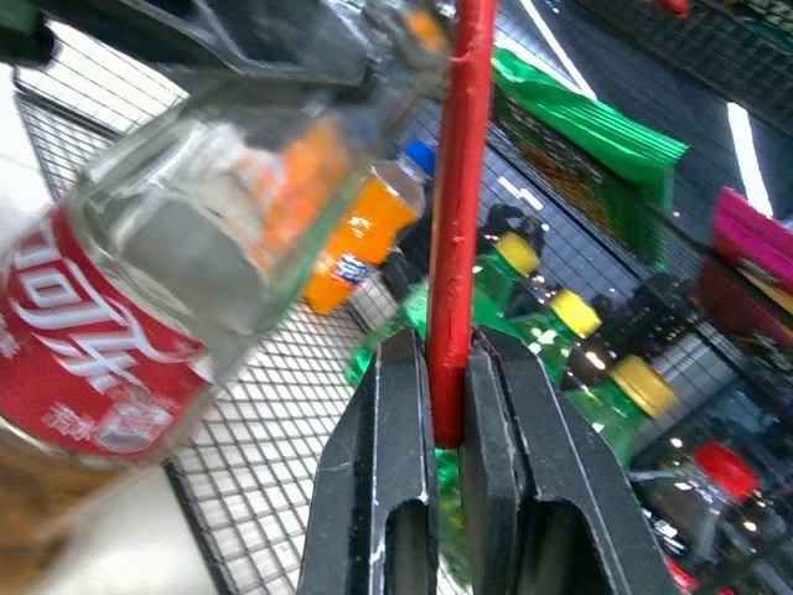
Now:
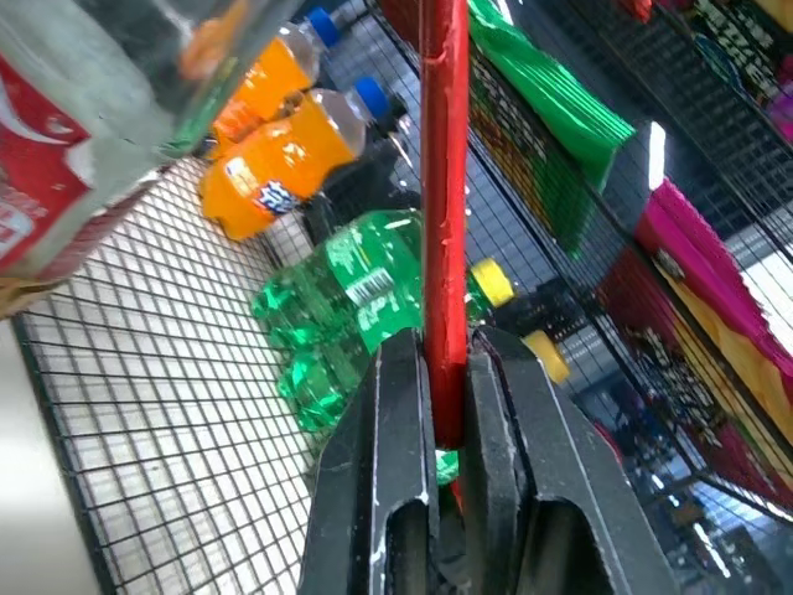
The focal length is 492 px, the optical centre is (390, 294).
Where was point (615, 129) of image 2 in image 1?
[665, 150]
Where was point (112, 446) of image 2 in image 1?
[244, 532]
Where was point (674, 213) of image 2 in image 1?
[747, 222]
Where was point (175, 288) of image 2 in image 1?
[275, 372]
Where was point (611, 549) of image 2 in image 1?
on the gripper
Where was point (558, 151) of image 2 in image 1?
[613, 178]
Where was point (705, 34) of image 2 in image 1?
[751, 16]
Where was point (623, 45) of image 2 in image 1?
[666, 44]
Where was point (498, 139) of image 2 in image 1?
[553, 170]
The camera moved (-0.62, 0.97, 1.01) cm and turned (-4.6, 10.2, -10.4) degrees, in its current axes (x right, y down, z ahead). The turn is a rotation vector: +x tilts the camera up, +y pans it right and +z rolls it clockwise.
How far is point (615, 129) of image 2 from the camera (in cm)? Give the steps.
Same point in image 1: (665, 150)
Lens distortion: small
With the camera's turn undone = (665, 150) rotated by (4.6, -10.2, 10.4) degrees = (587, 162)
Shift in y = 162 − 129 = 33 px
Pixels from centre = 162 − 294 = -132 px
Depth = (focal length × move down − pixels from centre × move ahead) ÷ shift = (492 × 0.97 − (-132) × 1.01) ÷ 33 = (477.24 − (-133.32)) ÷ 33 = 610.56 ÷ 33 = 18.5 cm
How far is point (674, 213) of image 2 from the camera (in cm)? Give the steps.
Same point in image 1: (747, 222)
Lens distortion: small
With the camera's turn undone = (747, 222) rotated by (4.6, -10.2, 10.4) degrees = (640, 243)
Shift in x = 640 − 674 = -34 px
Pixels from centre = 640 − 390 = 250 px
Depth = (focal length × move right − pixels from centre × move ahead) ÷ shift = (492 × (-0.62) − 250 × 1.01) ÷ (-34) = (-305.04 − 252.5) ÷ (-34) = -557.54 ÷ (-34) = 16.4 cm
